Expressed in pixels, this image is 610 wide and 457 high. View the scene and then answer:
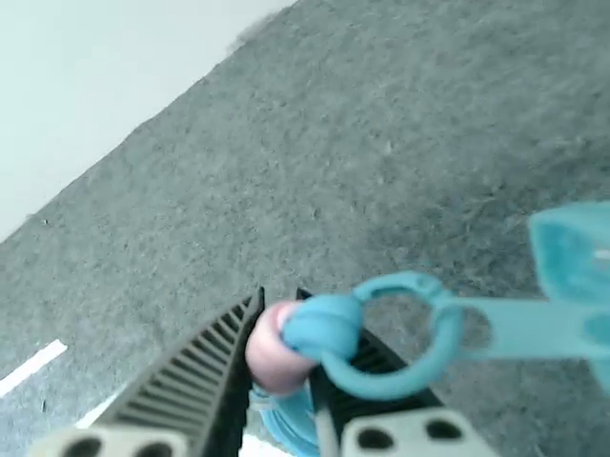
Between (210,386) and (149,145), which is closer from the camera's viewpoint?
(210,386)

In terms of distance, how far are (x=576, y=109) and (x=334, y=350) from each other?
25.8 cm

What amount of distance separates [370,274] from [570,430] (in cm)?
13.5

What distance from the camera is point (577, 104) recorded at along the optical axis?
0.267 m

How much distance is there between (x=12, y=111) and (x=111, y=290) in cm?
20.9

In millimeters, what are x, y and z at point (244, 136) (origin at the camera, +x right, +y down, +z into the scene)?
(-50, -79, 360)

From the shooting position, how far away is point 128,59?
0.417 m

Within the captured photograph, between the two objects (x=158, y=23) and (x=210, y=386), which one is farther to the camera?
(x=158, y=23)

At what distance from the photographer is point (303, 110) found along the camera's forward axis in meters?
0.345

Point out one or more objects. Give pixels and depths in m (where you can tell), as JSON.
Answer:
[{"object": "blue ring", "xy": [396, 281]}, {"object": "pink bead", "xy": [272, 357], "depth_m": 0.096}]

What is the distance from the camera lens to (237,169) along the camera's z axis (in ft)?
1.156

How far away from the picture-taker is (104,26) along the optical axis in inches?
15.24

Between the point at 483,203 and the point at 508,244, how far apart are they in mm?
30

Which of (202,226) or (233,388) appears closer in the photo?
(233,388)

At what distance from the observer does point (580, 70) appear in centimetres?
27.2

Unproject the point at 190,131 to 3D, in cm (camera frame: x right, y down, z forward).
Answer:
(-10.2, -8.9, 38.5)

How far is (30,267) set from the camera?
0.418 meters

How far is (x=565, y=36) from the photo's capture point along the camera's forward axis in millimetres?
283
